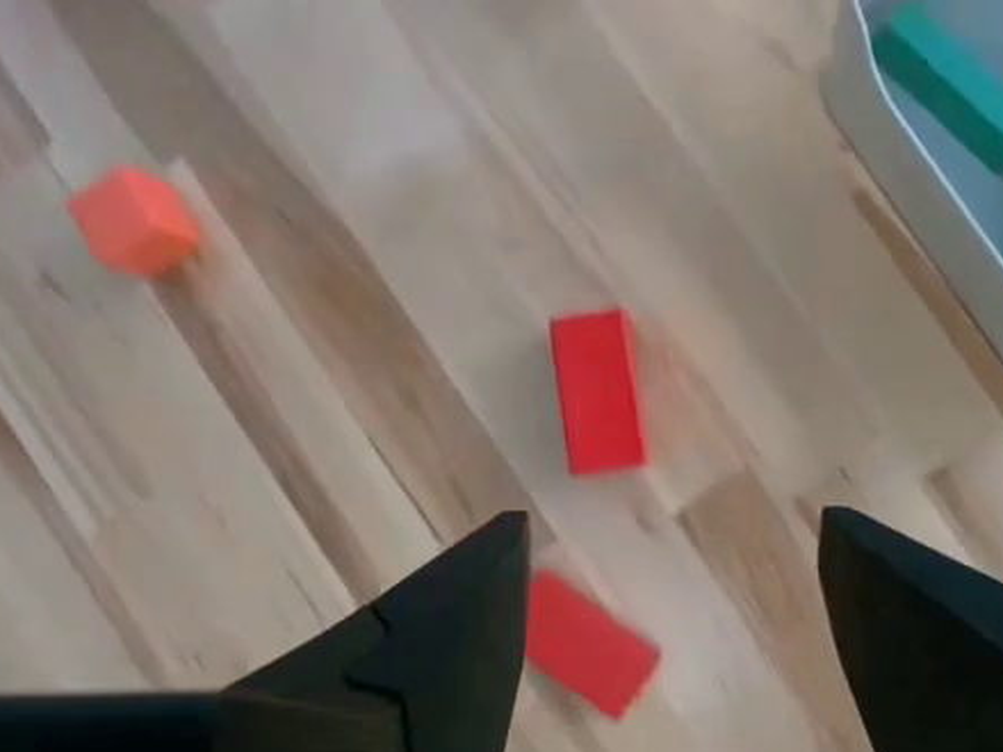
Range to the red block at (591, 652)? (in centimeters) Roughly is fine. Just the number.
29
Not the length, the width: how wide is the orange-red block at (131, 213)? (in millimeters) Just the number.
41
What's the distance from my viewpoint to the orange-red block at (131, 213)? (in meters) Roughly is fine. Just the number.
0.29
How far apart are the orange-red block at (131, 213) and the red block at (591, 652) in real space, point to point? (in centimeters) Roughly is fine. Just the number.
25
